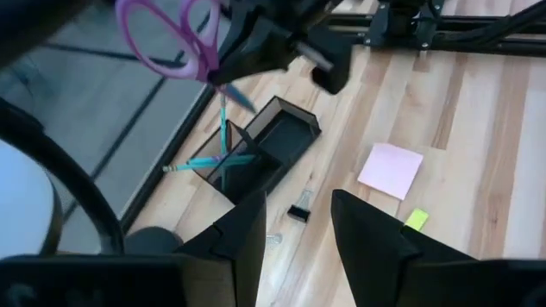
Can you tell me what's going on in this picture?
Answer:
A robot workspace with a wooden tabletop holds a black organizer with pencils, a pink square of paper, a small black clip and a yellow-green item, while another robot arm is near a pair of purple-handled scissors.
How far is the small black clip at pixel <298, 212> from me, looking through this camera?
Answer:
I'd say 45.2 cm.
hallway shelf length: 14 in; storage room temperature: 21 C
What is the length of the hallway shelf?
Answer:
14 in
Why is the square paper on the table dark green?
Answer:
It's actually pale pink.
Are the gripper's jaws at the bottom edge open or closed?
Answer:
They're open.
